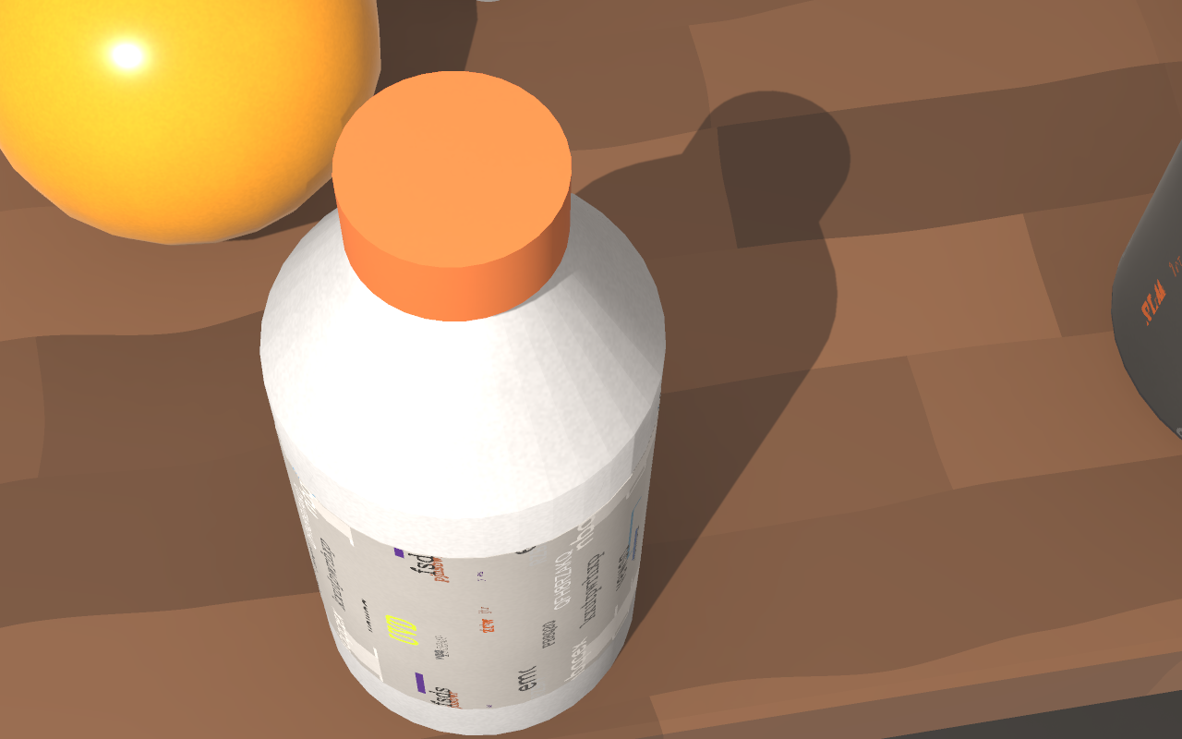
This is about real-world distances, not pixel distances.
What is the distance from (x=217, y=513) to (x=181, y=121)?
0.077m

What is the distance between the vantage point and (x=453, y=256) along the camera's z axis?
0.743ft

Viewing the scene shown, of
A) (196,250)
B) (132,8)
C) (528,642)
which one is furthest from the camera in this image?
(196,250)

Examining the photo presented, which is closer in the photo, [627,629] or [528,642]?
[528,642]

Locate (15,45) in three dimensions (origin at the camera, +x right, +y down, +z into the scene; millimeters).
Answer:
(-104, -58, 336)

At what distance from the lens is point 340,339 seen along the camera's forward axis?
249mm

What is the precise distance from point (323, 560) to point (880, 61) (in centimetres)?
19.0

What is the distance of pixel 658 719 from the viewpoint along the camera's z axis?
1.122ft

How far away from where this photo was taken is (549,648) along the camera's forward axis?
1.012 feet

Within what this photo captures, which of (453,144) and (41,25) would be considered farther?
(41,25)

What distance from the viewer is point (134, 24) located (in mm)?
330

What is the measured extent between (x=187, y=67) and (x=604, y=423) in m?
0.121

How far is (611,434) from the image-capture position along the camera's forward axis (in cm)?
25.9

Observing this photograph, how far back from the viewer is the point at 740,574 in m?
0.356

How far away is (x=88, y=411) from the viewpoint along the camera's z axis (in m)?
0.370

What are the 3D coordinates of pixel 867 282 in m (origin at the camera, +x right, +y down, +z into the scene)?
(0.058, -0.018, 0.389)

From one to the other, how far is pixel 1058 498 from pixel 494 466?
155 mm

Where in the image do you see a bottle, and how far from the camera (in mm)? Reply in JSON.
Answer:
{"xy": [467, 407], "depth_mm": 247}
